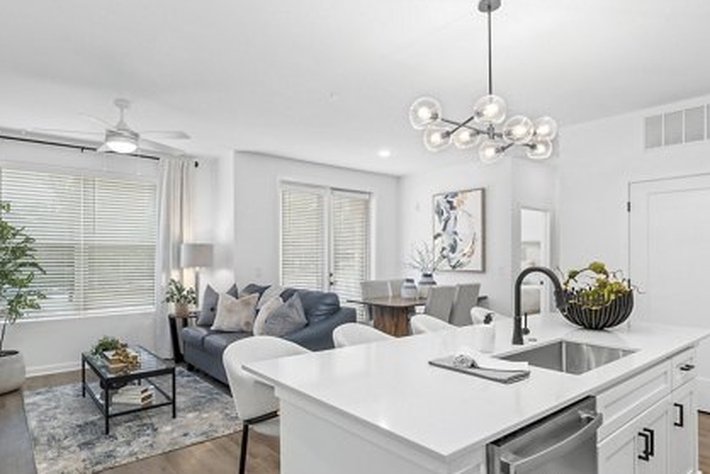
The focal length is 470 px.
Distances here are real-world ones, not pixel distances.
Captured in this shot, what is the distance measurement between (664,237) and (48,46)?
4.89 metres

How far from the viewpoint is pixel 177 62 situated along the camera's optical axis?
338 centimetres

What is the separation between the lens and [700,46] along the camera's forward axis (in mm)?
3005

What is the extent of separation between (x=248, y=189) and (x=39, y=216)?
229cm

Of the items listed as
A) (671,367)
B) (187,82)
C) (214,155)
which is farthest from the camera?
(214,155)

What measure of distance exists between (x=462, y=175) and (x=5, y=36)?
211 inches

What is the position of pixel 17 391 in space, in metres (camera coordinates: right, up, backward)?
(-3.23, -1.49, -4.54)

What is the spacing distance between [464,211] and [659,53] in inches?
147

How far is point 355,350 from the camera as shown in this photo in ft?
6.86

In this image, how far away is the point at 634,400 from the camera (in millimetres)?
1787

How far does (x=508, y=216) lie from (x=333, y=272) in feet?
8.60

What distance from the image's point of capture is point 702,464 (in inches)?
112

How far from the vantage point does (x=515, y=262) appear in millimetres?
6267

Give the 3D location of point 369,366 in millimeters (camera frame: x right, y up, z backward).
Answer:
(59, -504, -1805)

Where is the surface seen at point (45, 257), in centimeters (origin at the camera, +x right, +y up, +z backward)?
(-340, -24, -529)

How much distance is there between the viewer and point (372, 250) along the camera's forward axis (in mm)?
7523

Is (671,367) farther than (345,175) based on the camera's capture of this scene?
No

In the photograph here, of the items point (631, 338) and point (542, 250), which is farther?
point (542, 250)

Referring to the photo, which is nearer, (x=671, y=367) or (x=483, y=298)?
(x=671, y=367)

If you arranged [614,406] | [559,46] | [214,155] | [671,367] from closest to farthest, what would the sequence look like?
[614,406] < [671,367] < [559,46] < [214,155]

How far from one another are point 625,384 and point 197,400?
11.6 ft

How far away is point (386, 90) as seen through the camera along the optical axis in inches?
154

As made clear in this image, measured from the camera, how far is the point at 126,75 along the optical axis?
11.9 feet
